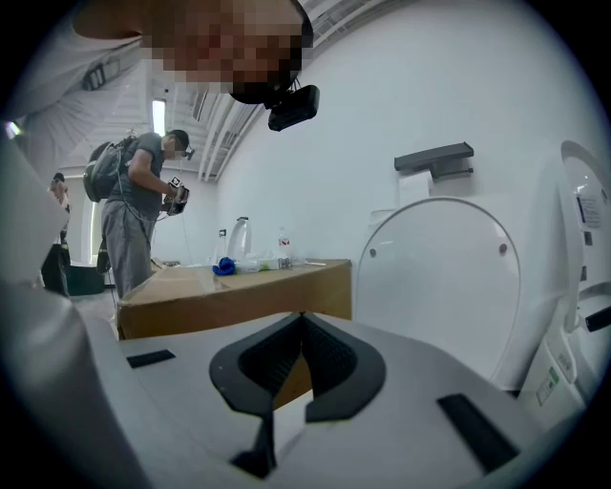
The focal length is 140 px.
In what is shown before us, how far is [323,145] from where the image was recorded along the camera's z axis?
75.1cm

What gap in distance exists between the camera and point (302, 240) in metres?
0.93

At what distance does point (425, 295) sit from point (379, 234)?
0.568ft

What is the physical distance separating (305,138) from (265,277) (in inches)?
35.65

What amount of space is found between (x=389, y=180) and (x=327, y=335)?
652 mm

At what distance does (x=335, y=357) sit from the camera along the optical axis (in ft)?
0.23

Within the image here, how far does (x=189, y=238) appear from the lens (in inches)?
105.99

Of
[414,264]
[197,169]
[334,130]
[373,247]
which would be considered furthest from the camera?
[197,169]

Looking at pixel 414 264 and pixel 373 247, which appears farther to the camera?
pixel 373 247

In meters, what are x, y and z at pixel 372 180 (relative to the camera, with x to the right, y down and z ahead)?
(0.299, -0.281, 0.585)

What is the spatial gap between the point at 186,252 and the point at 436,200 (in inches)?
148.20

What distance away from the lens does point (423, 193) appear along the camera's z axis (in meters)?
0.40

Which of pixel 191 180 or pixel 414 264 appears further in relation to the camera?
pixel 191 180

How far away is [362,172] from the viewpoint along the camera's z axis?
2.015 feet

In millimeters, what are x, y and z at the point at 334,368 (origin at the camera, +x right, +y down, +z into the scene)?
(17, 73, 68)

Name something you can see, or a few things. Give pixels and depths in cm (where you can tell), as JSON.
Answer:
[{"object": "white rounded toilet lid", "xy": [438, 276], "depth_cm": 22.7}, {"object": "large brown cardboard box", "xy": [229, 292], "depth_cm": 29.4}, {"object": "backpack", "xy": [103, 174]}]

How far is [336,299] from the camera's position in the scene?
23.32 inches

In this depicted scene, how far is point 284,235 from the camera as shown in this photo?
1049mm
